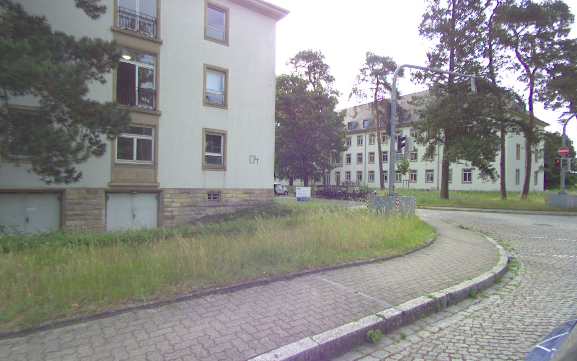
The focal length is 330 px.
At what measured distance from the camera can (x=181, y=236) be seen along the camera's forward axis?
7514mm

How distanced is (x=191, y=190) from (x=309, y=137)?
56.4 ft

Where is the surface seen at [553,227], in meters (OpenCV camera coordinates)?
(9.93, 1.68, 12.49)

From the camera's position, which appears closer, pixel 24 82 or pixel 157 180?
pixel 24 82

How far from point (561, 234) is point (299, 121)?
24.0 meters

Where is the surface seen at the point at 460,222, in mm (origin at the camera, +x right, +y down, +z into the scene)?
(7005, 1657, 13533)

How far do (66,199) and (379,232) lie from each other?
44.0 feet

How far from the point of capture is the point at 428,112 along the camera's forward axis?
3005 cm

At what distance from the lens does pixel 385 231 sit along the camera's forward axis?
25.8 ft

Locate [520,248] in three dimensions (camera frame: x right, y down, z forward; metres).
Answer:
(6.23, 1.75, 8.96)

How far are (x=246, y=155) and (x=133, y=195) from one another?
263 inches

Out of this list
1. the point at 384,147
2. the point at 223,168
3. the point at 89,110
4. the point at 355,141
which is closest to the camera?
the point at 89,110

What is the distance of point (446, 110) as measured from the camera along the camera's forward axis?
25.2 meters

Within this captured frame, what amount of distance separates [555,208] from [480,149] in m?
6.19

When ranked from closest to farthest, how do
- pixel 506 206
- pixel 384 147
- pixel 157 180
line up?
pixel 157 180 → pixel 506 206 → pixel 384 147

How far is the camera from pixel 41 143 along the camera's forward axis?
736cm

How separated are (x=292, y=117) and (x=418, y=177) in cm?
3078

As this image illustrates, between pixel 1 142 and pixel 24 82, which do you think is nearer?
pixel 24 82

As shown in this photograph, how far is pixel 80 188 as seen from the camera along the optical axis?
569 inches

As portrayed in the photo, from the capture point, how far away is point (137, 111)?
1589 cm

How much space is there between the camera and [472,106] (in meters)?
27.4

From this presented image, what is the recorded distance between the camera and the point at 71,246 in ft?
21.3

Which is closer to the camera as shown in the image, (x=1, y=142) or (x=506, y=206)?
(x=1, y=142)
